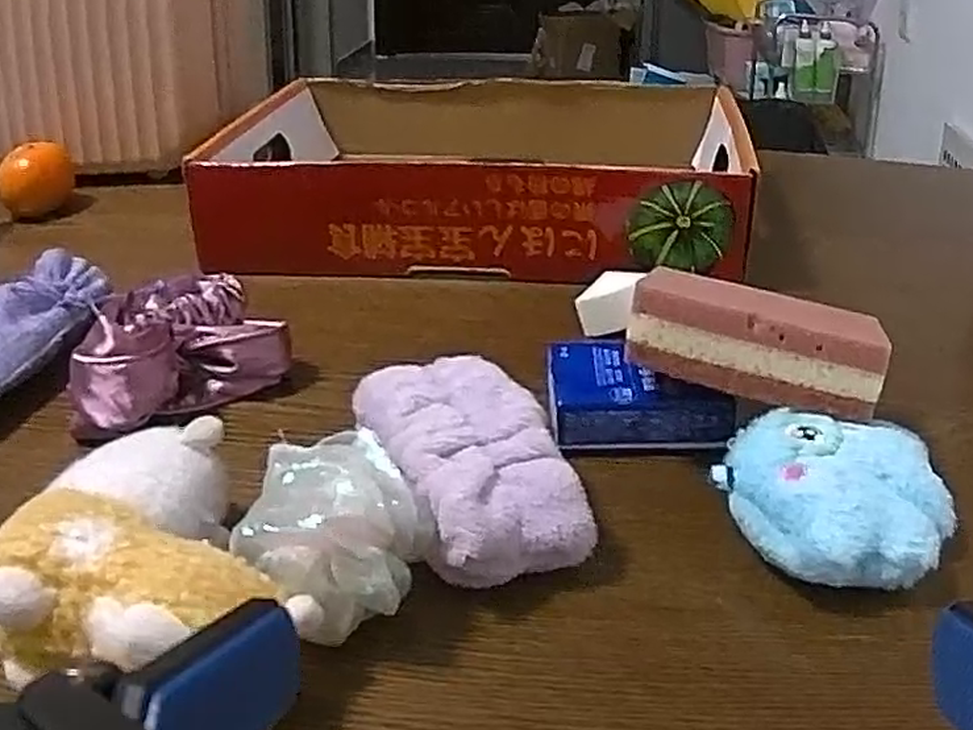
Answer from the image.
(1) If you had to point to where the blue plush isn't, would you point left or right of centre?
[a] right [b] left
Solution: [b]
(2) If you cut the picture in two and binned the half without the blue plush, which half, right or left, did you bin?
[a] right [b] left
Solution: [b]
